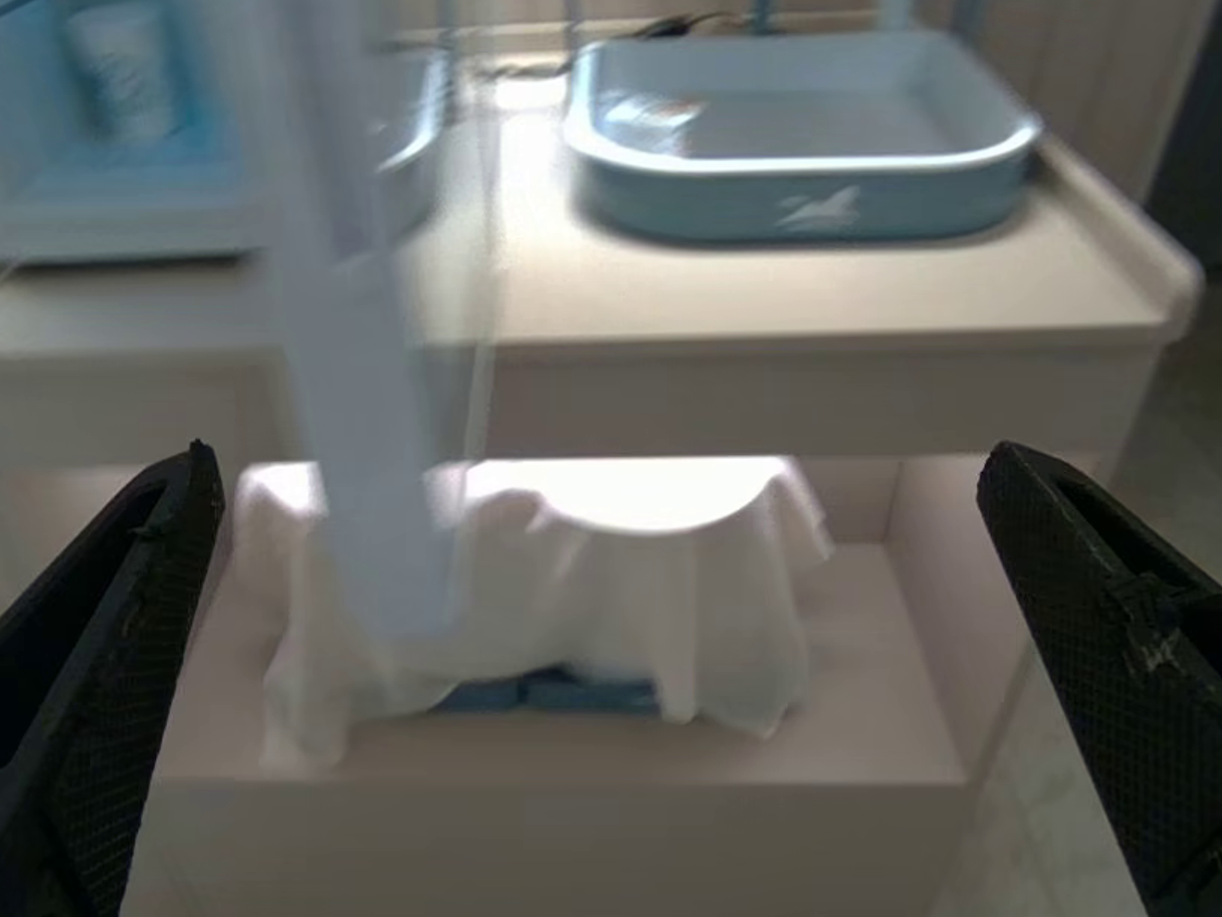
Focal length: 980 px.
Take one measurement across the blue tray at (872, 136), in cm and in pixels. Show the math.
True size: about 33.5 cm
Edge pixels: (570, 147), (1040, 130)
Size in the image = sqrt((1040 - 570)^2 + (147 - 130)^2) = 470 px
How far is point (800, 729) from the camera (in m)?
0.977
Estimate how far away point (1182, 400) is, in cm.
199.0
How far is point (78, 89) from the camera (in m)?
0.769
